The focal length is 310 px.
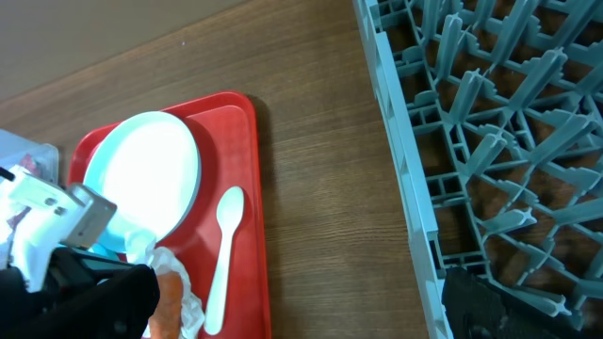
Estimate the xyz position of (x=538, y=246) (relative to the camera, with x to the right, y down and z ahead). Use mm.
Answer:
(199, 64, 250)

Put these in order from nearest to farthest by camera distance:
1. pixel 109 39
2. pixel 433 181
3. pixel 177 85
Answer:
pixel 433 181 < pixel 177 85 < pixel 109 39

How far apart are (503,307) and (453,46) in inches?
9.91

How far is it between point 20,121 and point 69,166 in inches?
6.96

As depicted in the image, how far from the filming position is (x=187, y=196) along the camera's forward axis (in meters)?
0.372

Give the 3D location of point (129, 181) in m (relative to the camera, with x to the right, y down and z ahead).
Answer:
(-0.228, 0.017, 0.411)

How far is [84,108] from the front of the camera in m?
0.490

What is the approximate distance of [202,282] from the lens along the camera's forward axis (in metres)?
0.338

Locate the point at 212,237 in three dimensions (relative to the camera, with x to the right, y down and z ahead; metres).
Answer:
(-0.098, 0.079, 0.350)

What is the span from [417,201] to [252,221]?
193 mm

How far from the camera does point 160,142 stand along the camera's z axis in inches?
16.17

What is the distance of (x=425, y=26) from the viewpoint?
31.1 cm

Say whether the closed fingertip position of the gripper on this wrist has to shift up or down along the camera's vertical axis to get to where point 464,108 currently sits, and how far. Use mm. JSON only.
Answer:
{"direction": "up", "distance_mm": 86}

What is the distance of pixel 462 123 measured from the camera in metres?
0.284

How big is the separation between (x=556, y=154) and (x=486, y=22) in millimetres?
152

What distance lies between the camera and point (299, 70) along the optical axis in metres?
0.379

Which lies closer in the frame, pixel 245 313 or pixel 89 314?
pixel 89 314

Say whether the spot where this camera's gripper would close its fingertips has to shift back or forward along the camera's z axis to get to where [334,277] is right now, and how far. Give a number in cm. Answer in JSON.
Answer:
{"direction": "forward", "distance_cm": 20.4}

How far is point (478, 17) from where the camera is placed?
0.304 m

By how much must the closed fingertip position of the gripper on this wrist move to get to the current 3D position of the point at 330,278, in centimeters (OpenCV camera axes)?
(3.2, 7.3, 20.5)

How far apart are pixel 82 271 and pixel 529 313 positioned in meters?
0.286

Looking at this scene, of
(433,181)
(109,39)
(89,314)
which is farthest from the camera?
(109,39)

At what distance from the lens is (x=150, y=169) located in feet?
1.328

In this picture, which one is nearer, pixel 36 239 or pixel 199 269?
pixel 36 239

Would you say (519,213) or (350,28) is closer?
(519,213)

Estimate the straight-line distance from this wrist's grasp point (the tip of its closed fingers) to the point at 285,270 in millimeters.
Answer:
232

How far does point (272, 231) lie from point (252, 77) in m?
0.201
